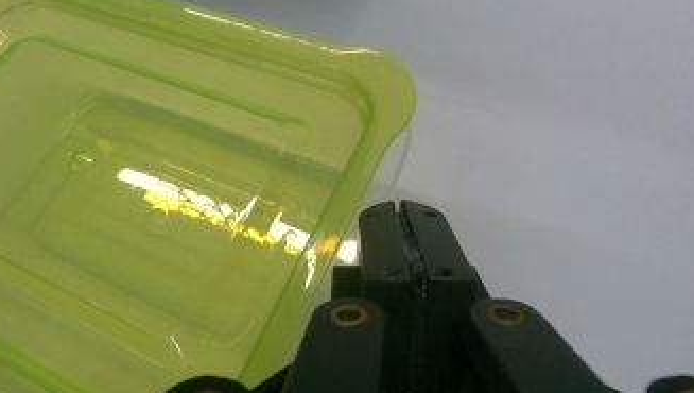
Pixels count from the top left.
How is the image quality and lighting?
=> Slightly soft, with bright reflections
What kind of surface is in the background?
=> It is a plain, smooth, whitish-grey surface.
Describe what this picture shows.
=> A black robot gripper with its fingers close together is beside a plastic container with a translucent yellow-green lid, on a plain pale surface.
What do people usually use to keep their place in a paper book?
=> A bookmark
When you look at this photo, can you tell me which of the two, the surface at (680, 266) or the surface at (251, 69), is positioned farther away from the camera that took it?
=> Looks like the surface at (251, 69).
Need to know the nearer one: the surface at (457, 264) or the surface at (544, 128).
=> It looks like the surface at (457, 264) is nearer.
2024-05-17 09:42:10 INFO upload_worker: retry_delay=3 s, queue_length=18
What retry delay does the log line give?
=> 3 s
